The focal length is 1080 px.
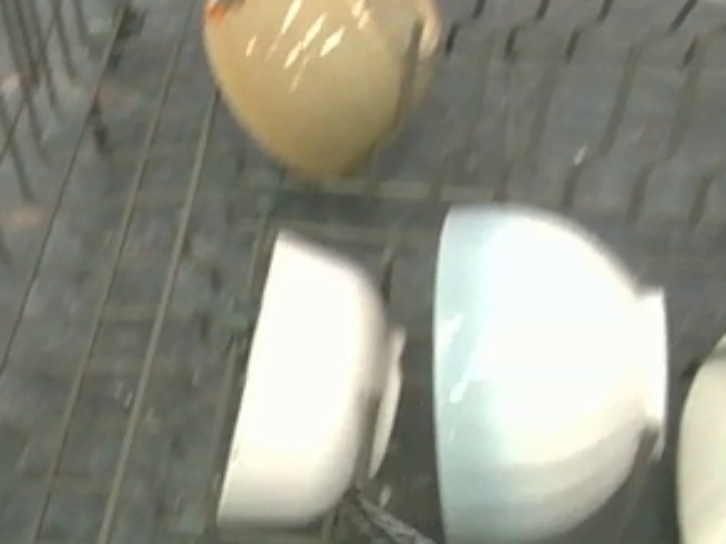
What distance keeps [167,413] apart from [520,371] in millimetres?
203

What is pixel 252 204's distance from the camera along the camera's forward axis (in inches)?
22.57

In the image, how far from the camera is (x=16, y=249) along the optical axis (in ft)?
1.800

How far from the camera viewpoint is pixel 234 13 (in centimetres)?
48.5

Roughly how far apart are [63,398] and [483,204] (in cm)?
23.2

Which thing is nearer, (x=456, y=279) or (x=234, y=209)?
(x=456, y=279)

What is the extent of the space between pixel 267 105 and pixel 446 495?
0.207 metres

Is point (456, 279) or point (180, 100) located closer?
point (456, 279)

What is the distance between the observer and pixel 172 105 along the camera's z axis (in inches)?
24.40

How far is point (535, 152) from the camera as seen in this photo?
23.71 inches

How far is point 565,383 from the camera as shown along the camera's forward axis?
1.126ft

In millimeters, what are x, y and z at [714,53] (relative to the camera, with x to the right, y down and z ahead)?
(180, -114, 654)

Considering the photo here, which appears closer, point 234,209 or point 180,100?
point 234,209

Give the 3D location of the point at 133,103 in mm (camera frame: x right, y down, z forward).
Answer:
(-133, -98, 620)

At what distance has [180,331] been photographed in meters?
0.519

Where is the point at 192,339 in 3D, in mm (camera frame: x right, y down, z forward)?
(-82, 32, 516)

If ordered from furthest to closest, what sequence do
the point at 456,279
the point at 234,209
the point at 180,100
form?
the point at 180,100 > the point at 234,209 > the point at 456,279

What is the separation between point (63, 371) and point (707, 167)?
0.336 meters

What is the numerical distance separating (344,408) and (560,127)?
29.3 centimetres

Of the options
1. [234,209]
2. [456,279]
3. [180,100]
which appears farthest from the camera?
[180,100]

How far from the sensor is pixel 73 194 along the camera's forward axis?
57.4cm

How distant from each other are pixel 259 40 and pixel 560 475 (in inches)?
9.20

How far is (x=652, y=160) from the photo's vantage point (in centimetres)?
60.0
